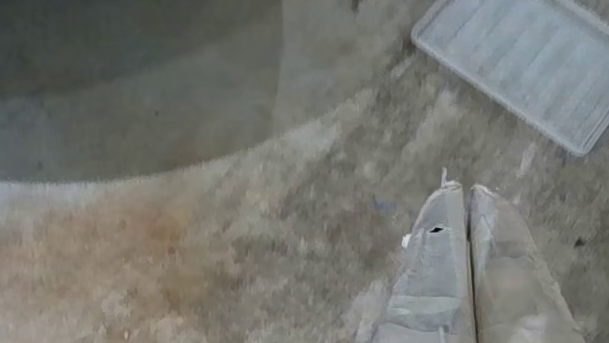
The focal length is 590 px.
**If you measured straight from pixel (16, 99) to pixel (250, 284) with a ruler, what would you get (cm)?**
36.2 centimeters.

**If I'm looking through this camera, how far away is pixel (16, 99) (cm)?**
77.9 centimeters.

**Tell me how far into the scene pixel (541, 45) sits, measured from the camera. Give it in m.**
0.747 meters.

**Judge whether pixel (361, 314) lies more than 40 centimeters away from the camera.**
Yes.

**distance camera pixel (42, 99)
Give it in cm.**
77.6 centimeters.

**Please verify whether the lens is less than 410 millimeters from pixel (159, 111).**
No.

